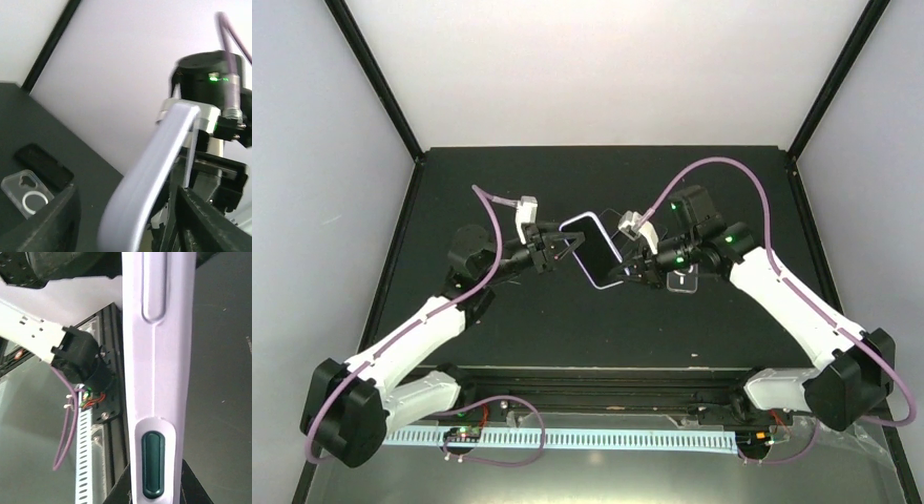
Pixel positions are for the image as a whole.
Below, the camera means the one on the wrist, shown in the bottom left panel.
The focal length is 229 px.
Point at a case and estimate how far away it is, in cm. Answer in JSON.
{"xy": [154, 368], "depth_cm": 4.9}
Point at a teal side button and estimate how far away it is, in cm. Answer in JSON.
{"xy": [152, 465], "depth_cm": 5.8}
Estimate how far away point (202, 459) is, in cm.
34.3
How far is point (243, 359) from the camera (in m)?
0.392
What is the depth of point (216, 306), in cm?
48.5
